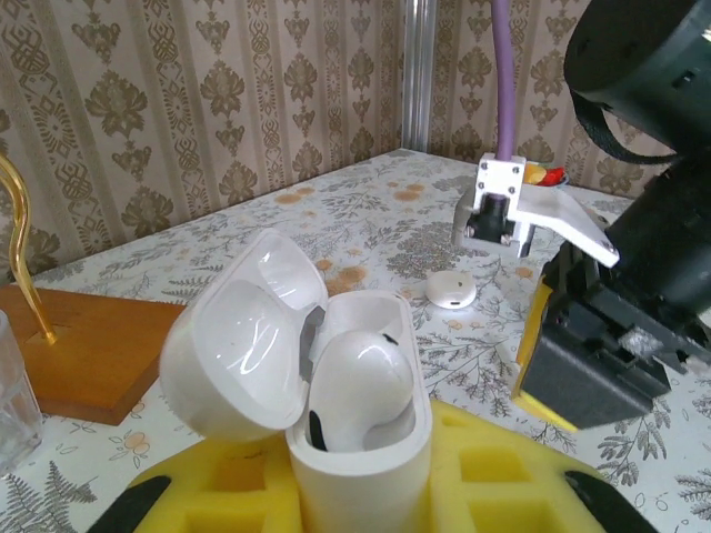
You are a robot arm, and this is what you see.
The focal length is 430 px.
Which one's further back, the flowered table seen at [333, 222] or the charging case seen at [357, 473]?
The flowered table.
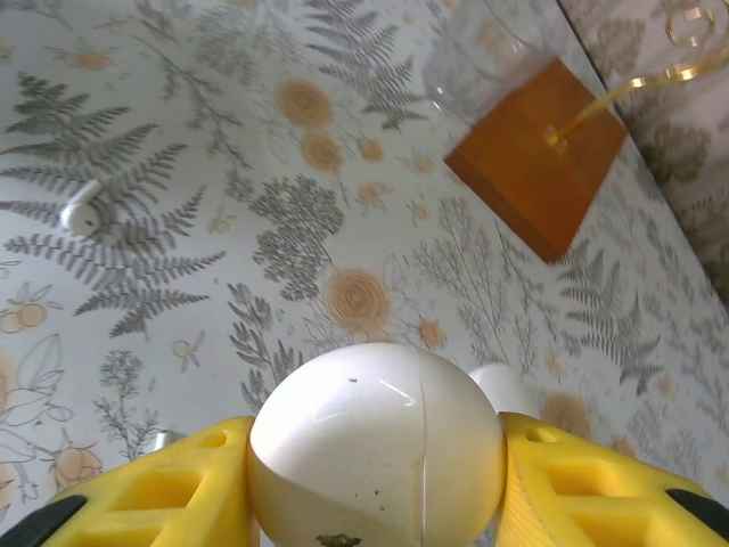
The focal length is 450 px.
Which one's further back, the white pebble case seen at [376, 438] or the point at [680, 313]?
The point at [680, 313].
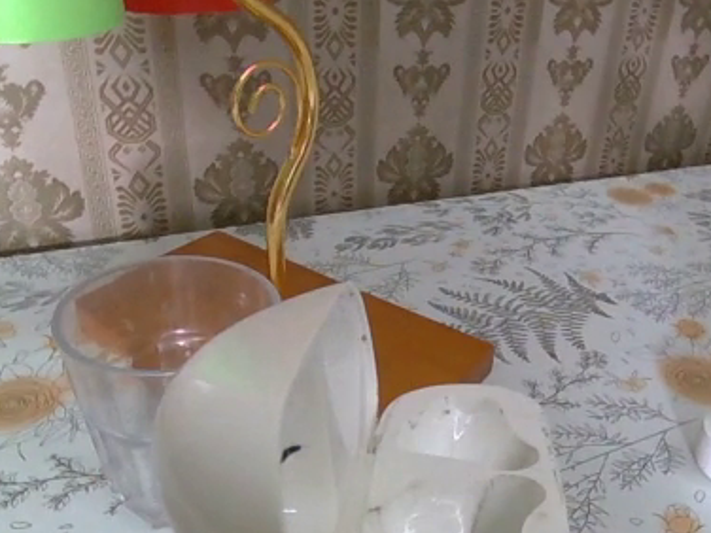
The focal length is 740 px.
Which one's further back, the point at [469, 439] or the point at [398, 142]?
The point at [398, 142].
